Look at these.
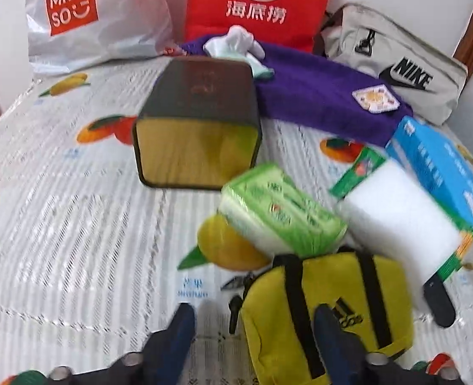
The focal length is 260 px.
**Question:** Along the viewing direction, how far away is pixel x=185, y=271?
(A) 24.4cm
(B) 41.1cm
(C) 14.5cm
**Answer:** (C)

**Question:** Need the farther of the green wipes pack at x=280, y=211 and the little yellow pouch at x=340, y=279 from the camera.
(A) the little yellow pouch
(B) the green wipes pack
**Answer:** (B)

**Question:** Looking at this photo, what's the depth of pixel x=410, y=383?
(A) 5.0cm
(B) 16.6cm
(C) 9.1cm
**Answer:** (A)

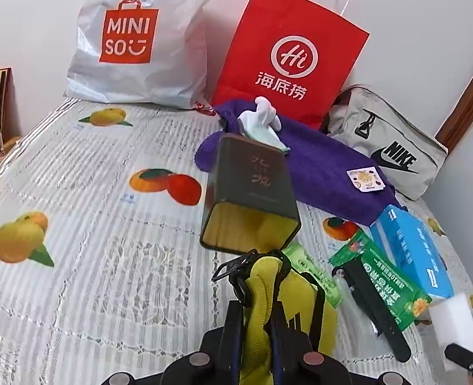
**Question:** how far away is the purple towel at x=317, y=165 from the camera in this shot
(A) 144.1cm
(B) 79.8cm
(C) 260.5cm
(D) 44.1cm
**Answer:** (D)

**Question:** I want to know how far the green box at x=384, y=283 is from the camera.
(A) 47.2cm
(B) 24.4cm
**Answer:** (B)

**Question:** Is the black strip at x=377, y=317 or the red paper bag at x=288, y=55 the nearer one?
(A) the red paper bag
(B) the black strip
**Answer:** (B)

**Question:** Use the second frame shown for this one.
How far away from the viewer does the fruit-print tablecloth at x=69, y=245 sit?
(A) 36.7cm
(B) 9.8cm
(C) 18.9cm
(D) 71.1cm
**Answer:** (C)

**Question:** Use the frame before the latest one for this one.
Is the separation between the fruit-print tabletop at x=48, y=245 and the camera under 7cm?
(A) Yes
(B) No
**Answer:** (B)

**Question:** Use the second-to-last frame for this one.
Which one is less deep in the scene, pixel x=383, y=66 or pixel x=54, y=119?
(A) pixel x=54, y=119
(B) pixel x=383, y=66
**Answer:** (A)

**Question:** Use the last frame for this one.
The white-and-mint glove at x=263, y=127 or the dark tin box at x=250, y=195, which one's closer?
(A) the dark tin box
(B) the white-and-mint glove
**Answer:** (A)

